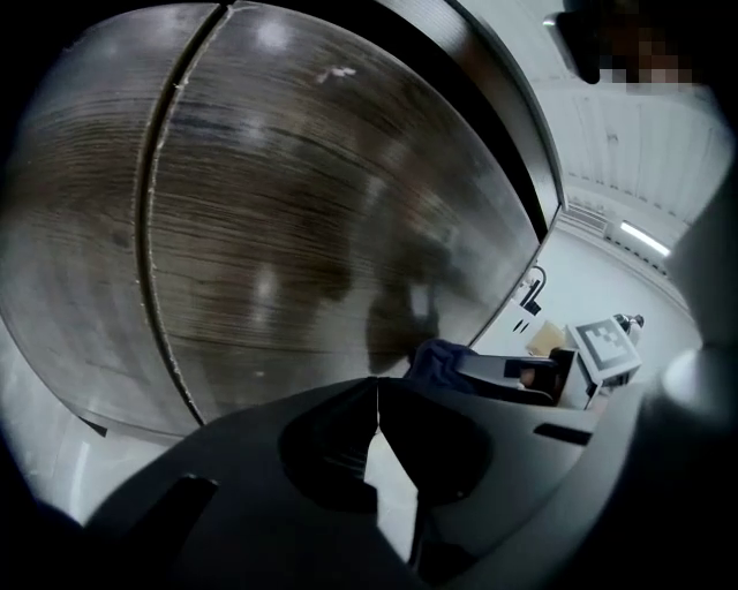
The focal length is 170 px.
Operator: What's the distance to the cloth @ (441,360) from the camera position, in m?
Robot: Approximately 0.182 meters.
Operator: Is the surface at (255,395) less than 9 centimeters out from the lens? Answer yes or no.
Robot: No.
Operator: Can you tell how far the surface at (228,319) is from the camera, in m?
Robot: Approximately 0.091 meters.
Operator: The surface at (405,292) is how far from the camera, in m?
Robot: Approximately 0.135 meters.
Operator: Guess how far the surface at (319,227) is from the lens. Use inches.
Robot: Approximately 3.4 inches.
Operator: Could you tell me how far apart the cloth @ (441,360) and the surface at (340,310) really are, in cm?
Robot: Approximately 13.3 centimeters.
